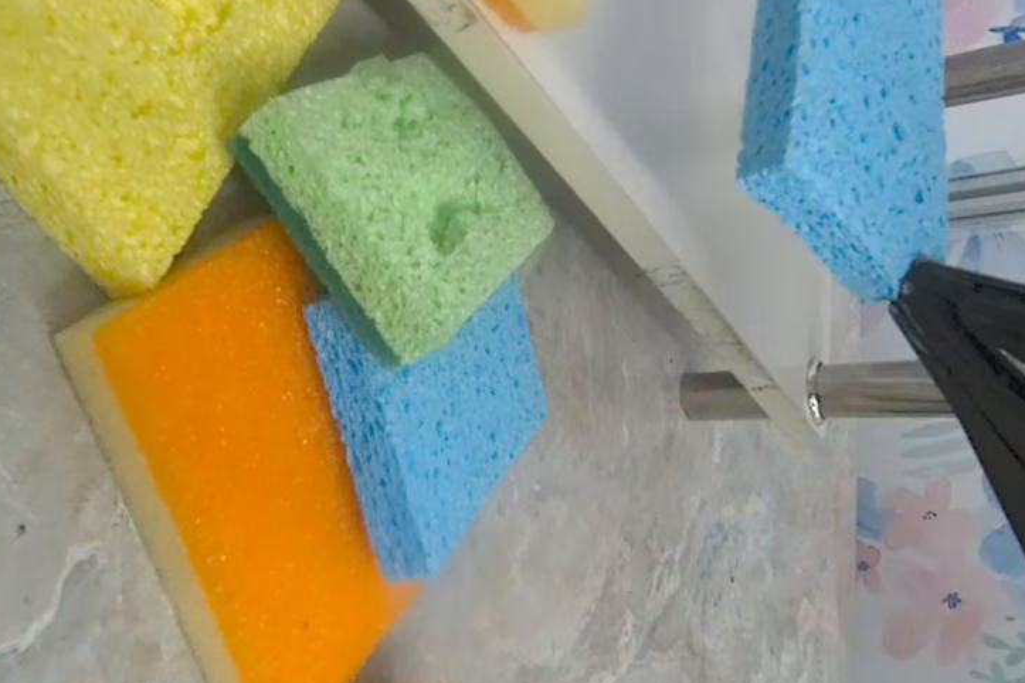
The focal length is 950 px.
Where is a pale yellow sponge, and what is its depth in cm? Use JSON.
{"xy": [99, 31], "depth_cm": 21.7}
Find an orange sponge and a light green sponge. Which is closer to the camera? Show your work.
Orange sponge: pixel (194, 369), depth ≈ 22.6 cm
Light green sponge: pixel (383, 167), depth ≈ 25.2 cm
Comparison: 22.6 < 25.2
Closer: orange sponge
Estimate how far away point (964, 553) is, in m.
0.779
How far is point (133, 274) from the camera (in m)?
0.221
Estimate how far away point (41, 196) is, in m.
0.210
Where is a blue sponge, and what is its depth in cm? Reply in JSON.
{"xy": [847, 55], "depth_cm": 25.9}
